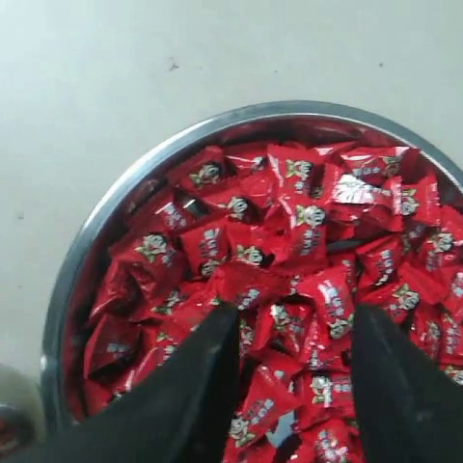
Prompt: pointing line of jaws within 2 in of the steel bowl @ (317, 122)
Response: Yes

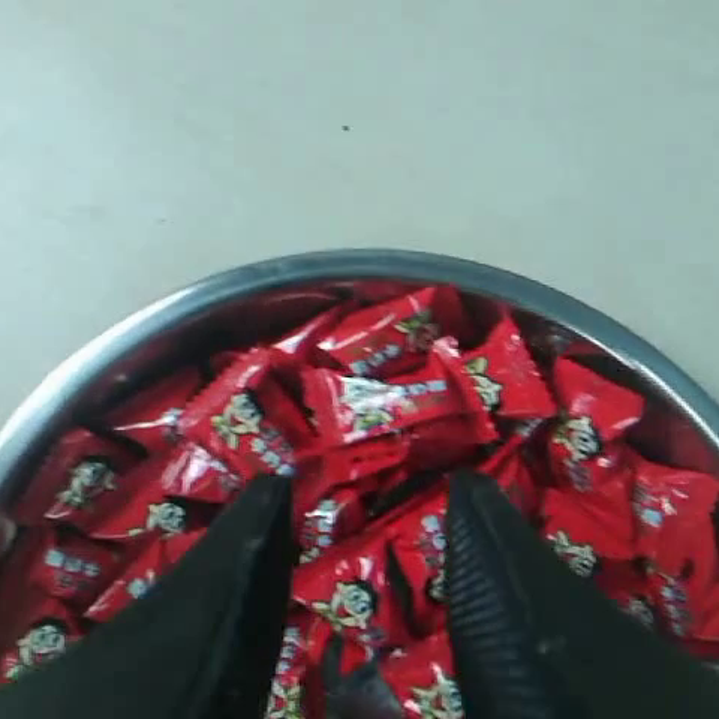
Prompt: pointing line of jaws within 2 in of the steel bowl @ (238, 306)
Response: Yes

